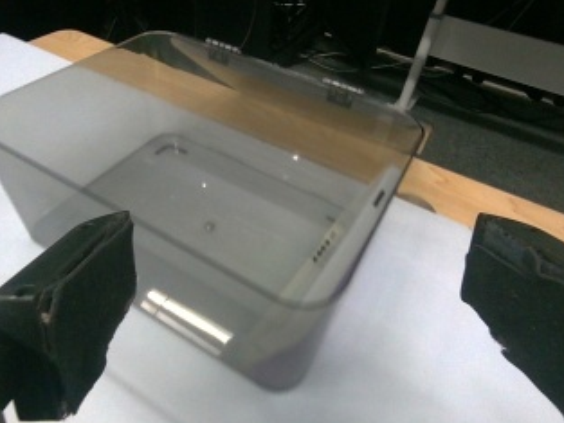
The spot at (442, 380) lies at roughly 241 mm from the camera.
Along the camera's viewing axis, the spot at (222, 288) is 171 mm out.
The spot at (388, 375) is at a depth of 239 mm.
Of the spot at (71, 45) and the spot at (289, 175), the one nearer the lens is the spot at (289, 175).
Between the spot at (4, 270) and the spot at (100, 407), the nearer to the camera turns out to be the spot at (100, 407).
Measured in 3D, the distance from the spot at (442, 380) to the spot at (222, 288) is 157 mm.
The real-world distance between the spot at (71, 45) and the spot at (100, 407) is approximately 504 mm.
